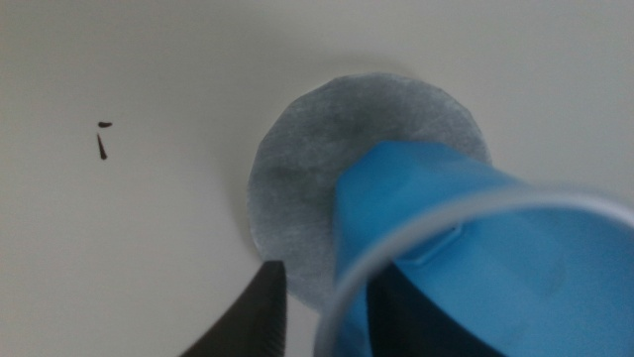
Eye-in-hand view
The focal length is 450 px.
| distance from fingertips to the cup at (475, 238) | 6.7 cm |
